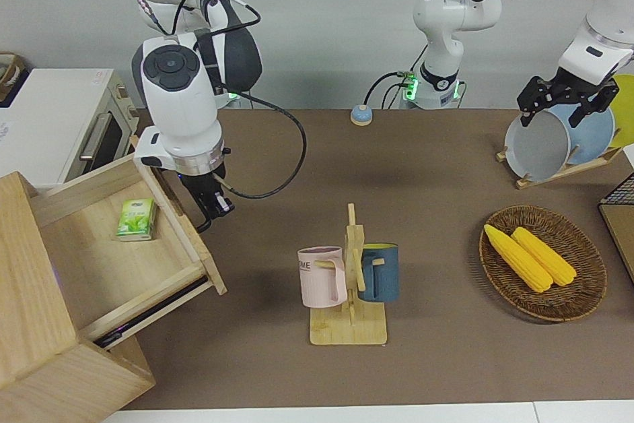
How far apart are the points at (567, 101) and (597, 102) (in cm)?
7.2
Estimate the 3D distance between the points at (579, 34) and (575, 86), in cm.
9.0
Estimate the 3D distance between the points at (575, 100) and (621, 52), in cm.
13.8
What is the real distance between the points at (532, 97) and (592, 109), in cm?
13.0
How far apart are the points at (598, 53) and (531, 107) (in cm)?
15.6
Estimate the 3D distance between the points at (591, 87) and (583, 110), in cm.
10.6
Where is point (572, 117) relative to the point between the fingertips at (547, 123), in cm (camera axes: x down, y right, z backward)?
-1.0, 4.3, 0.7
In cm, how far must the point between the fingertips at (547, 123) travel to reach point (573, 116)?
4.6
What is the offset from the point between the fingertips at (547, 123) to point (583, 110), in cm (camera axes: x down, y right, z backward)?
-1.8, 4.6, 3.4
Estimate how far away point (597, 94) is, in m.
0.723
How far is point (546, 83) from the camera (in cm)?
68.8
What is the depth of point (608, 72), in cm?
57.3
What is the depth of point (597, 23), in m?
0.579
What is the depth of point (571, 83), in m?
0.657
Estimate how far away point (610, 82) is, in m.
0.692
